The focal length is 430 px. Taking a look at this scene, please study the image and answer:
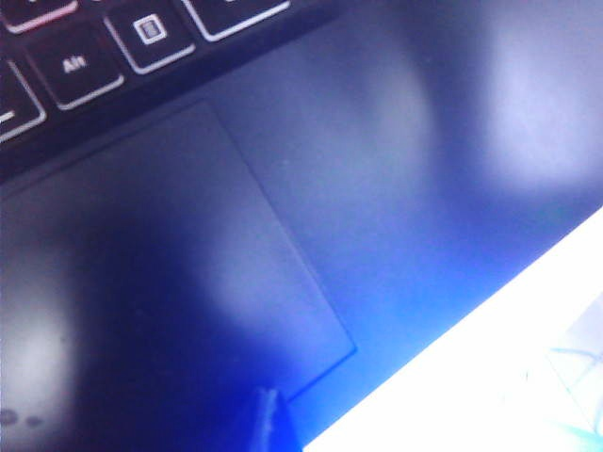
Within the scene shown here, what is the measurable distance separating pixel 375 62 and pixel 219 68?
34 millimetres

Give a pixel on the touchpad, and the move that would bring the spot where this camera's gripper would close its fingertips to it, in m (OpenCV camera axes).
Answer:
(161, 273), offset (-0.020, -0.029, -0.011)

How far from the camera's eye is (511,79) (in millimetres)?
105

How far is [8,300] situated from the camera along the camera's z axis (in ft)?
0.252

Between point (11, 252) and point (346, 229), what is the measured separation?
64 mm

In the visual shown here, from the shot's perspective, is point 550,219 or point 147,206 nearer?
point 147,206

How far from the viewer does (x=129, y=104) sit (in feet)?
0.268

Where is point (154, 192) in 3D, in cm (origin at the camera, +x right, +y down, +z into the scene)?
(-3.0, -0.7, 8.4)

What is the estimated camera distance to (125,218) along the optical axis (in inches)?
3.24

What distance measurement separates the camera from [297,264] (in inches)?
3.59

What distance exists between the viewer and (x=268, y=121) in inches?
3.51

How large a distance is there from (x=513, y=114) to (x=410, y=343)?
6.1 centimetres

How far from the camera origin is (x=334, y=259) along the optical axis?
0.306ft

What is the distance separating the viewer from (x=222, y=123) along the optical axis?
0.087 meters

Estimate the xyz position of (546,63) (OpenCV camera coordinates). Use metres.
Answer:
(0.060, -0.041, 0.109)

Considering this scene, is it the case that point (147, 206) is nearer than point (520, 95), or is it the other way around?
point (147, 206)
